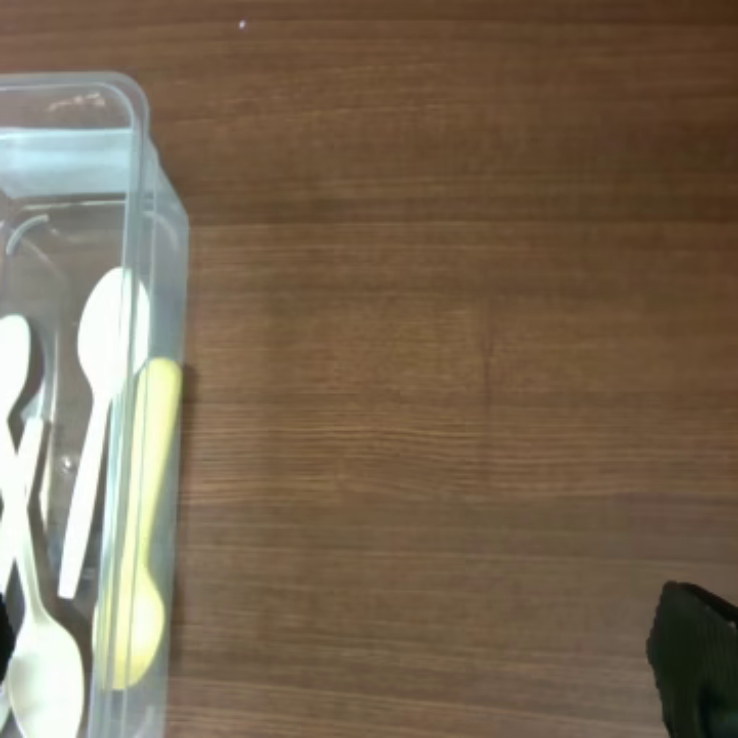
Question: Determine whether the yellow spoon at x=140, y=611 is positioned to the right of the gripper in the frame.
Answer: No

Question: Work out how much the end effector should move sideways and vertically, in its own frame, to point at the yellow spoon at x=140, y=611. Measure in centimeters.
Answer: To center the yellow spoon at x=140, y=611 on the tool axis, the gripper moves 9.1 centimeters to the left and 16.6 centimeters down.

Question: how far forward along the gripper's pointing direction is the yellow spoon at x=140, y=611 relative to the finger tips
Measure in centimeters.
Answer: That'd be 16.7 centimeters.

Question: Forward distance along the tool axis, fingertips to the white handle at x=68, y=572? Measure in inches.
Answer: 7.4 inches in the pointing direction.

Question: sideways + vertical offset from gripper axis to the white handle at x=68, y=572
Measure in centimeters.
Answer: The gripper should go 13.2 centimeters to the left and 16.2 centimeters down.

